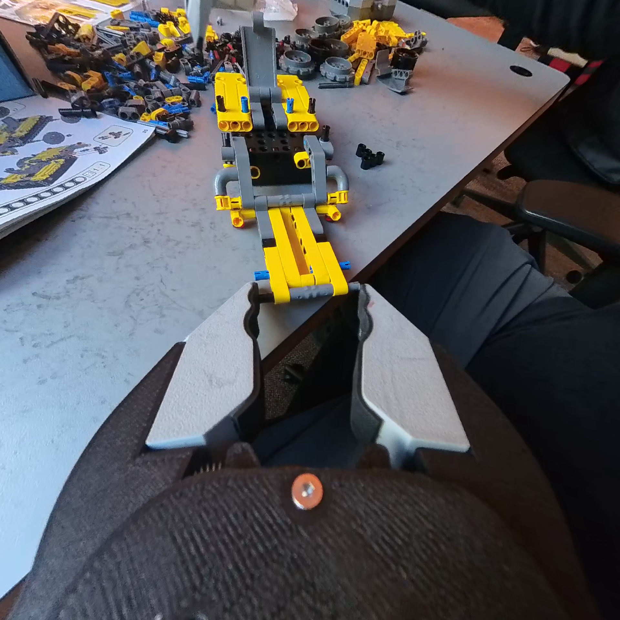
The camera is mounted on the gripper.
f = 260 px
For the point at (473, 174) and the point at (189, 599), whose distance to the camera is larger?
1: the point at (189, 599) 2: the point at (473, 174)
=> 2: the point at (473, 174)
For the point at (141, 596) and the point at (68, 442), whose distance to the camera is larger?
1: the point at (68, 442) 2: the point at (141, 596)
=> 1: the point at (68, 442)
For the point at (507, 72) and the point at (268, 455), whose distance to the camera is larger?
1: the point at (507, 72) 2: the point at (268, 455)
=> 1: the point at (507, 72)
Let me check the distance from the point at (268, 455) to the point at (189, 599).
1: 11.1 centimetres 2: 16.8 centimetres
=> 2: 16.8 centimetres
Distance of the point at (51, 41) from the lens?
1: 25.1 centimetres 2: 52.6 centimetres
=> 1: 25.1 centimetres
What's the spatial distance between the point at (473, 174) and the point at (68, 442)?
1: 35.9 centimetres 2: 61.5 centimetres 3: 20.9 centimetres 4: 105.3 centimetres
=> 1: 35.9 centimetres
